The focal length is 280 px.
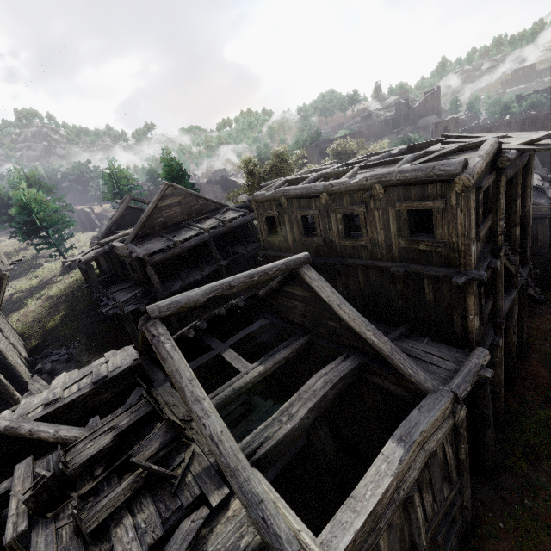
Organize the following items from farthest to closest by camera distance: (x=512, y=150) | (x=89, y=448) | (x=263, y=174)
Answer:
(x=263, y=174), (x=512, y=150), (x=89, y=448)

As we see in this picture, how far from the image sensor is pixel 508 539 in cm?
822

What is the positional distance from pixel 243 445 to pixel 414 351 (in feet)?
18.0

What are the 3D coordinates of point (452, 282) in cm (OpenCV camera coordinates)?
(494, 20, 770)

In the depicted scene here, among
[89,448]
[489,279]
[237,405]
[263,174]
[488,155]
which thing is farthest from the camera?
[263,174]

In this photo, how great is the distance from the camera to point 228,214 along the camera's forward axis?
72.2 ft

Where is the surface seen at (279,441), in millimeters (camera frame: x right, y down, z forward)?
(88, 3781, 6285)

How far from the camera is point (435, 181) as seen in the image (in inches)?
288

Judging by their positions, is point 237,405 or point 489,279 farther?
point 237,405

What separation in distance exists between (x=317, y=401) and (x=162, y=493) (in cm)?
383

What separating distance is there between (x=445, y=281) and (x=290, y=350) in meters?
5.22

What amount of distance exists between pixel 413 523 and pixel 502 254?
7793mm

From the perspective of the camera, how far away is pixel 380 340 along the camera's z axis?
24.0ft

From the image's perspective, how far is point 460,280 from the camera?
7570 mm

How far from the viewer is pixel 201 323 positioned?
9633mm

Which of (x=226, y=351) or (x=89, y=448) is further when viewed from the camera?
(x=226, y=351)

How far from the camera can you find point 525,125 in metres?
49.1

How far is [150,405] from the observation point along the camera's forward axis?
24.7ft

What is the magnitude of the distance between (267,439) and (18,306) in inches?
1174

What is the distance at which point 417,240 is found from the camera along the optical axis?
8.25 meters

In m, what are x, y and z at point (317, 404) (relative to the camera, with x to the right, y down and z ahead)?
(1.06, 3.25, 6.96)

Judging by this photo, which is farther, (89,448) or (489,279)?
(489,279)

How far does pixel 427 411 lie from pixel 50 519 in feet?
26.7
